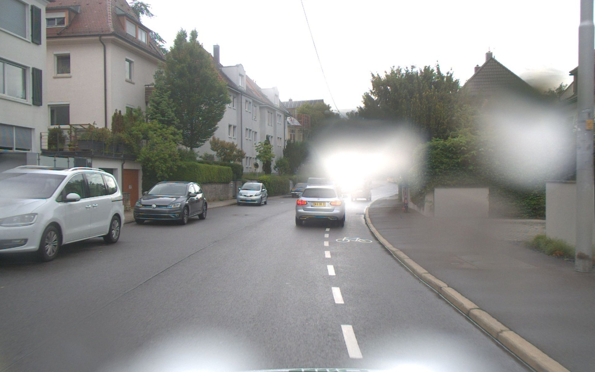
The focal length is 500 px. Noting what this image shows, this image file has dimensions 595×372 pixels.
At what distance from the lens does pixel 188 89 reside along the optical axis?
33.2 meters

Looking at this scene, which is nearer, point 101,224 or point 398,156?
point 101,224

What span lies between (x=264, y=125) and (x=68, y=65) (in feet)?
90.2

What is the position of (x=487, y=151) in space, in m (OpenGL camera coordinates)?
(7.92, 1.28, -21.35)

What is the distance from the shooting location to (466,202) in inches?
845

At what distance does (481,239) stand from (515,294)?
19.4 feet

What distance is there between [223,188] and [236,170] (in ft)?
14.8

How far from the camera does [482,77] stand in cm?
4406

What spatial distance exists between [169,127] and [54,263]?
23.6 meters

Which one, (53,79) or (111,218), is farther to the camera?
(53,79)

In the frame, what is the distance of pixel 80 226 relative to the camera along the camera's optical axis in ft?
33.1

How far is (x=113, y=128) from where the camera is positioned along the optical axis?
2834 cm

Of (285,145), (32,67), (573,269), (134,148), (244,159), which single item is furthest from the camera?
(285,145)

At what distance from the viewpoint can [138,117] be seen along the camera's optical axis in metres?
31.5

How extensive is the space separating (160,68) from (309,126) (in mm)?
47624

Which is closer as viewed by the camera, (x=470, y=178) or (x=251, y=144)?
(x=470, y=178)

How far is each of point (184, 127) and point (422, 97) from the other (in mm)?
15868

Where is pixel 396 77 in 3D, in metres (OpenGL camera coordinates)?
(5.43, 5.83, -28.97)

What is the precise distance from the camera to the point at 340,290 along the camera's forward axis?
7077 mm

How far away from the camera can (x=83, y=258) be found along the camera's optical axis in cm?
921

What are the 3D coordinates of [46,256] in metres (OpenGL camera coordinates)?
(-4.55, -1.24, -8.90)

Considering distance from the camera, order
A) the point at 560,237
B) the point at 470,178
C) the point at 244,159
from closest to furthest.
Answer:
the point at 560,237 < the point at 470,178 < the point at 244,159

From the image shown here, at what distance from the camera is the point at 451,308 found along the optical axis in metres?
6.23
